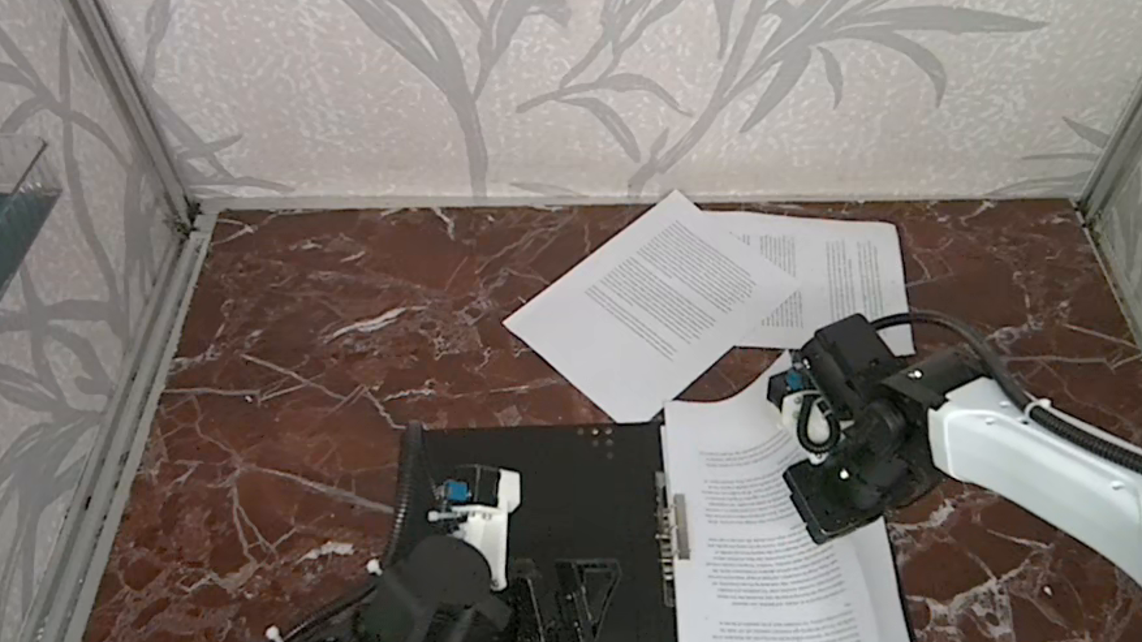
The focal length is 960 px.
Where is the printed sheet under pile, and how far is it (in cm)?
(650, 315), 112.4 cm
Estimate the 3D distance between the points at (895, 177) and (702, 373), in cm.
41.3
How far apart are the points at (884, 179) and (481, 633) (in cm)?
83.4
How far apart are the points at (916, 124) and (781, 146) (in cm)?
16.8
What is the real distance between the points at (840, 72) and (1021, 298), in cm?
34.8
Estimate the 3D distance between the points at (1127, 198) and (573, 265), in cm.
71.7
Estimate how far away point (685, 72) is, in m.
1.136
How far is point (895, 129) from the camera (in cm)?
120.2
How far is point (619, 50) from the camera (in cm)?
110.7
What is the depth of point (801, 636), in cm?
88.2
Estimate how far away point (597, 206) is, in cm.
126.3
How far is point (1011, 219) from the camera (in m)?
1.238
